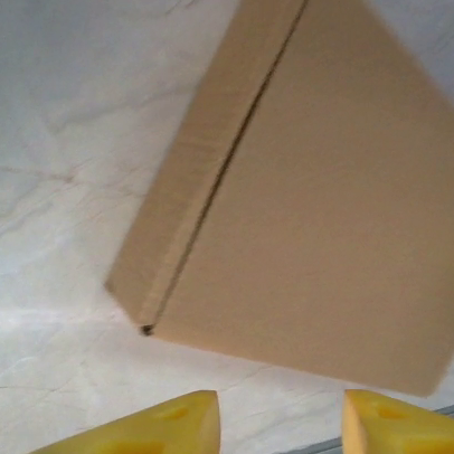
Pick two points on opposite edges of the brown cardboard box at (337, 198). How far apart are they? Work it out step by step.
True size ≈ 13.9 cm
Edges: (259, 359), (408, 53)
Apparent size = √((408 - 259)² + (359 - 53)²) = 340 px
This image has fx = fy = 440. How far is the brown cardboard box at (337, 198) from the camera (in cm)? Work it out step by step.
Distance from the camera = focal length · true size / apparent size = 440 · 13.9 / 340 = 18.0 cm
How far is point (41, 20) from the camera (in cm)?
13.9
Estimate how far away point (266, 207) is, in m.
0.160
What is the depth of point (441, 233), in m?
0.226
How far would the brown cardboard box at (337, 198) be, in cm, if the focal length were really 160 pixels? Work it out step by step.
Distance from the camera = focal length · true size / apparent size = 160 · 13.9 / 340 = 6.5 cm
